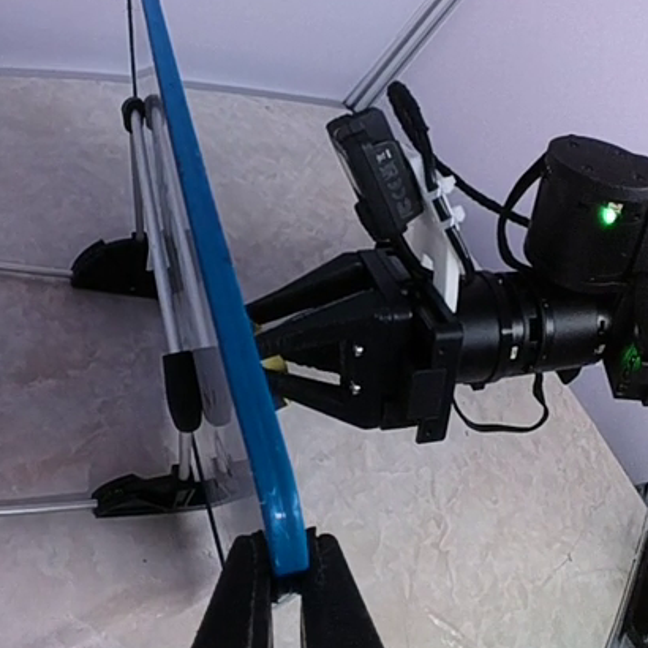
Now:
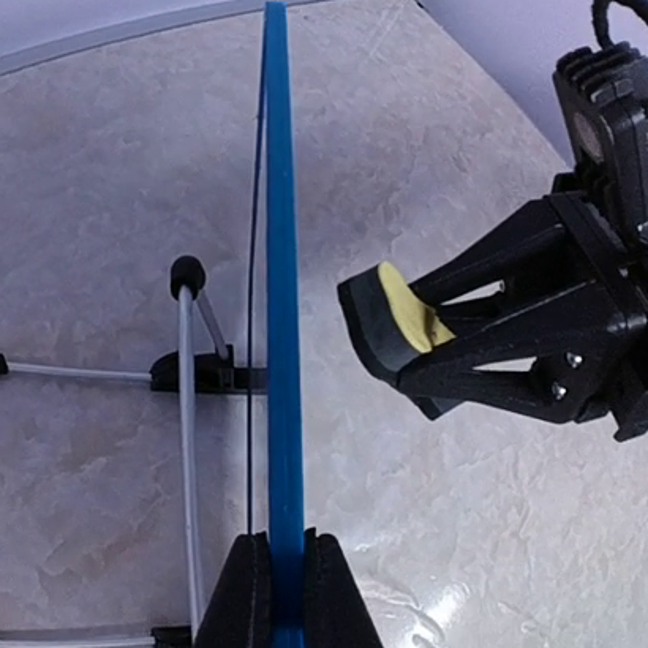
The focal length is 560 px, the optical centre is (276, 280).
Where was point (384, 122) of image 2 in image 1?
[324, 197]
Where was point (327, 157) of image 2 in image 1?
[275, 208]
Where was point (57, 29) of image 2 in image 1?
[64, 60]
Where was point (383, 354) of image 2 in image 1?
moved
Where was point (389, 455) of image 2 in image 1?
[316, 445]
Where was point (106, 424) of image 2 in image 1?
[61, 353]
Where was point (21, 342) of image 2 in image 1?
out of view
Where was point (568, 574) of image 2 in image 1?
[489, 595]
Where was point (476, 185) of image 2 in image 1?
hidden
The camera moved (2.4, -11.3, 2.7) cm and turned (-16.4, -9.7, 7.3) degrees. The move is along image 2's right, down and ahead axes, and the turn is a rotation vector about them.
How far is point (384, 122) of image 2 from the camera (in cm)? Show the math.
In image 1: (324, 197)
Lens distortion: too large to triangulate
Estimated depth ≈ 49.0 cm
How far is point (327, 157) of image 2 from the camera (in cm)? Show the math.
In image 1: (275, 208)
Lens distortion: small
Corrected for the turn = (275, 208) rotated by (16.4, 9.7, -7.3) degrees = (354, 26)
Shift in y = 26 - 157 = -131 px
Pixels from centre = 26 - 280 = -254 px
Depth = (focal length · move down - pixels from centre · move ahead) / shift = (560 · (-11.3) - (-254) · 2.7) / (-131) = (-6328 - (-685.8)) / (-131) = -5642.2 / (-131) = 43.1 cm
